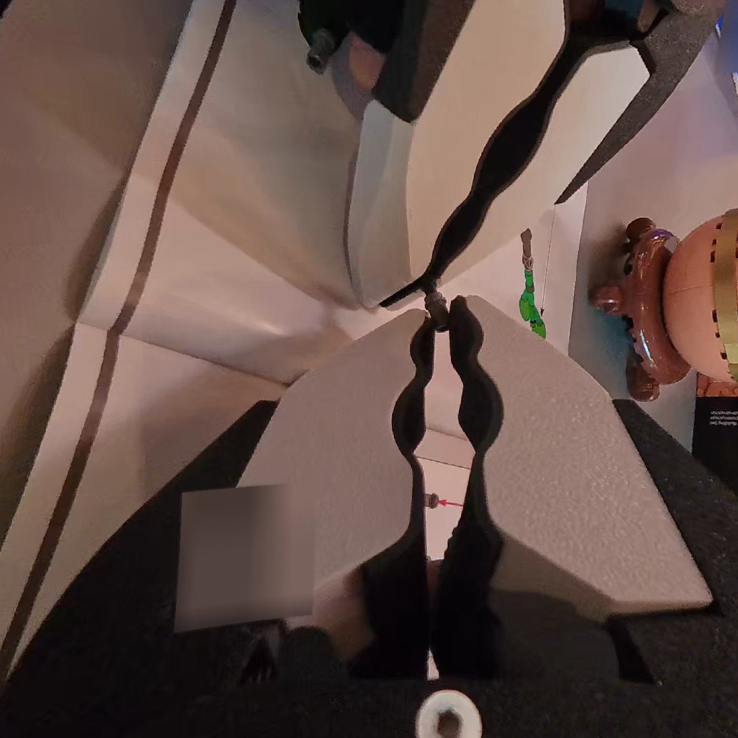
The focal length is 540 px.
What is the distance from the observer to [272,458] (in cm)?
8.6

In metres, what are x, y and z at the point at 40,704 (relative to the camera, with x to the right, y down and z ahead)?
(-0.032, 0.033, 0.061)

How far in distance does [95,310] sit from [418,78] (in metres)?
0.078

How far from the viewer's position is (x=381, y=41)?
0.122m

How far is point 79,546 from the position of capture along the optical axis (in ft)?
0.374

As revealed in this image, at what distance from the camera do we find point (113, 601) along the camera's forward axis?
0.069m

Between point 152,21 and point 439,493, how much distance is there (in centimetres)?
14.5

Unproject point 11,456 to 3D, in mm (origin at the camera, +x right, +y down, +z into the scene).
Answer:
(-61, 15, 108)

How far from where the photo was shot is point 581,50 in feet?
0.378

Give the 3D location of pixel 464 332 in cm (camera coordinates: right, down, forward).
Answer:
(2.2, -0.8, 11.3)

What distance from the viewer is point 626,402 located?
8.9 centimetres

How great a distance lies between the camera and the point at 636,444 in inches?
3.14

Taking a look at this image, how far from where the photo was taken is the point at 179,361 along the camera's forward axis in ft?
0.414

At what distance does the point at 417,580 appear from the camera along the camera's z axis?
78mm
